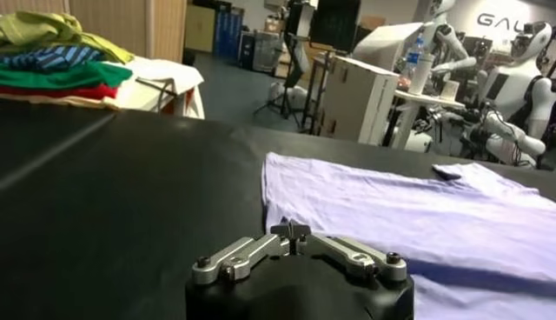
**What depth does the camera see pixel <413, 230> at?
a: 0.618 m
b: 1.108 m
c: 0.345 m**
c

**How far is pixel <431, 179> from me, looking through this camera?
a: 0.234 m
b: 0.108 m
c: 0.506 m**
c

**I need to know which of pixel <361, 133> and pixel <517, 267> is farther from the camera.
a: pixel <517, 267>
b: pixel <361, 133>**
b

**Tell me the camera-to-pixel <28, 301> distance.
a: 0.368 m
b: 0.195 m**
b

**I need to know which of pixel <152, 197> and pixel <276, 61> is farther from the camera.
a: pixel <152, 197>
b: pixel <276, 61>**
b

